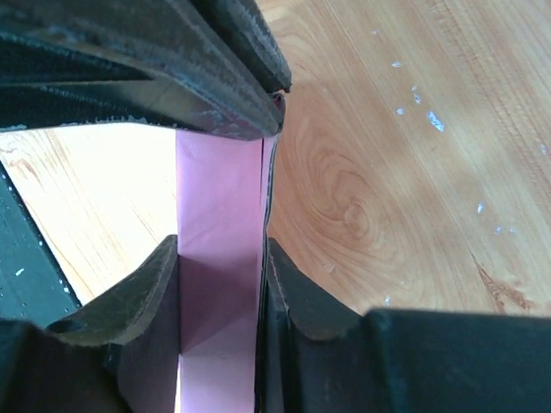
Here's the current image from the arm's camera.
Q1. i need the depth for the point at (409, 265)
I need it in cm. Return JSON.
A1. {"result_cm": 18.8}

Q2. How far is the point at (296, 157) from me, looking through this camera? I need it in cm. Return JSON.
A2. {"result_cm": 18.9}

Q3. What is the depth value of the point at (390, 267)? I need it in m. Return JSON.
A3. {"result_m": 0.191}

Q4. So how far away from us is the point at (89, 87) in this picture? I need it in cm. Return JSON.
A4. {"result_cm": 6.8}

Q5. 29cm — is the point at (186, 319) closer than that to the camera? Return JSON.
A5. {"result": true}

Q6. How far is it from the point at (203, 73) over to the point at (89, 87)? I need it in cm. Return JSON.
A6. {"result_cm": 2.3}

